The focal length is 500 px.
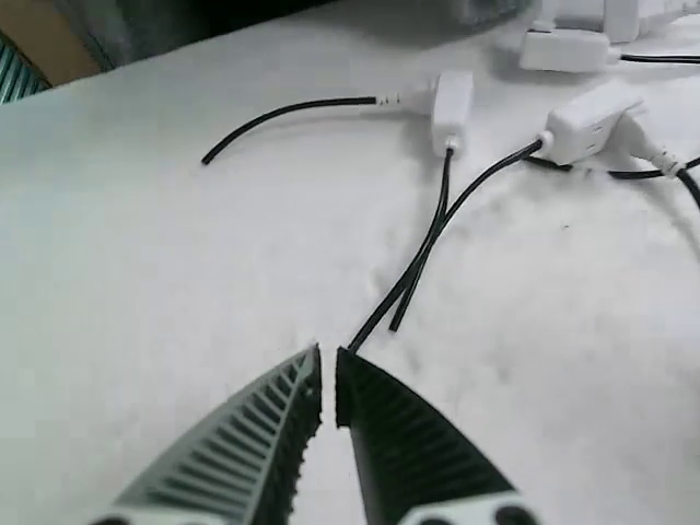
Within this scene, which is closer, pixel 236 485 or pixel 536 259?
pixel 236 485

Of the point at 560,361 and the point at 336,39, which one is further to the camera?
the point at 336,39

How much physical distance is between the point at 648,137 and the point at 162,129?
320 millimetres

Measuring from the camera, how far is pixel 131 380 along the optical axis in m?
0.274

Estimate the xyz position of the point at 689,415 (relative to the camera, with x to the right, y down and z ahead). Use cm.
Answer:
(15.4, 7.0, 21.8)

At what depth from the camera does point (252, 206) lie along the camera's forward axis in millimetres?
325

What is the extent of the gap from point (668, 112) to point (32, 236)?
1.363 feet

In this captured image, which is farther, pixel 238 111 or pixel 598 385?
pixel 238 111

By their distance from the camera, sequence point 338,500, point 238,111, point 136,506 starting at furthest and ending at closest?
point 238,111 > point 338,500 > point 136,506

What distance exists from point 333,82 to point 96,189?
18.8 cm

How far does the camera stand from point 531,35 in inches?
12.29

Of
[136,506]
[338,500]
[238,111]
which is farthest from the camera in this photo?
[238,111]

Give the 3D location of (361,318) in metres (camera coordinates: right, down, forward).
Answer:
(0.012, 0.034, 0.271)

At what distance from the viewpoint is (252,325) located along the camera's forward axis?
11.02 inches

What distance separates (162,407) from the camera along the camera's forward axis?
263 millimetres

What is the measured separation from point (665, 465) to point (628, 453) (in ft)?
0.049

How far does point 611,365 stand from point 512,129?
0.155m

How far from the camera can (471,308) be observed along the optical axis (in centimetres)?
25.9

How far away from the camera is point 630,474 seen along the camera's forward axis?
0.211 meters

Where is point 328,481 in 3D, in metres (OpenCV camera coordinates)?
(-0.005, 0.105, 0.232)

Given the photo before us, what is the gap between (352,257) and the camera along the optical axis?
0.291 m

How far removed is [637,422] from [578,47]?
0.220 meters

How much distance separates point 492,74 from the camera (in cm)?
34.1
